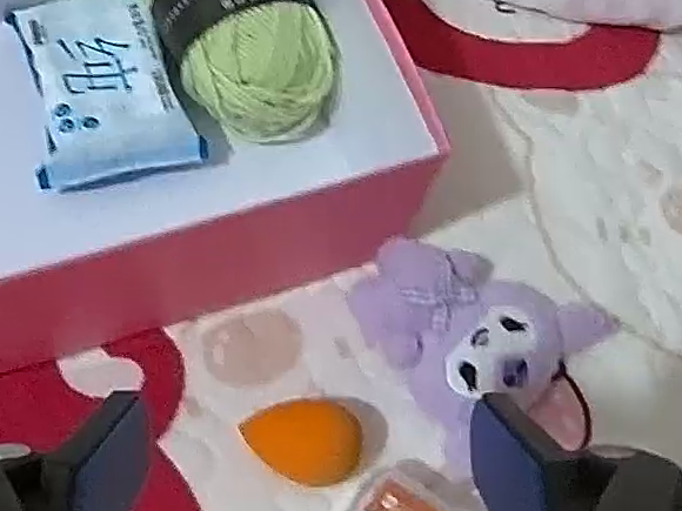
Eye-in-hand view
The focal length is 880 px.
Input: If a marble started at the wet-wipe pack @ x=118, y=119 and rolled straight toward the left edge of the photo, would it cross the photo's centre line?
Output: no
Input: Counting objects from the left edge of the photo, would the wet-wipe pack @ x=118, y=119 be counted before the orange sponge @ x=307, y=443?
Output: yes
